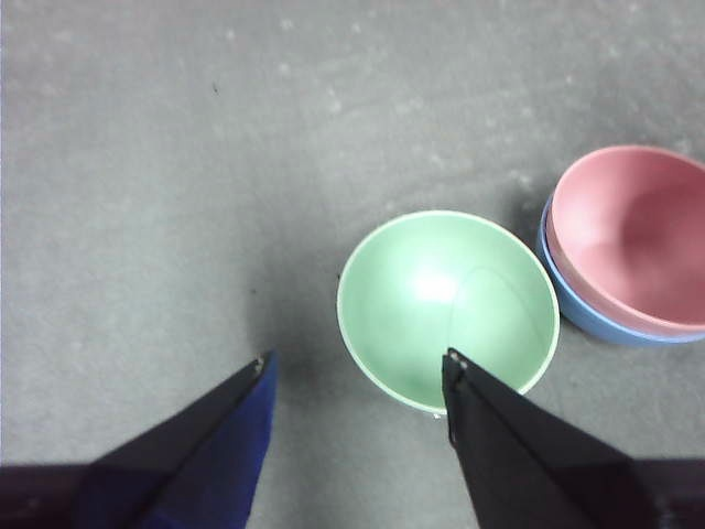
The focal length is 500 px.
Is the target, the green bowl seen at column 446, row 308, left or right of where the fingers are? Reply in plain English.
To grasp the green bowl seen at column 446, row 308, the jaws have to slide right.
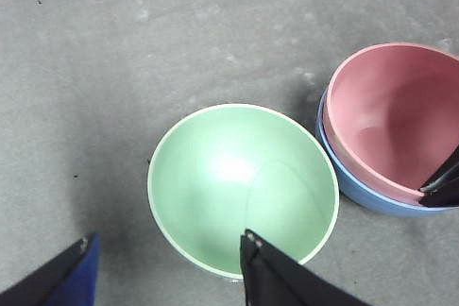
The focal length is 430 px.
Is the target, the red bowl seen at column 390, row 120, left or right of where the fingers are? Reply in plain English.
To grasp the red bowl seen at column 390, row 120, the jaws have to slide right.
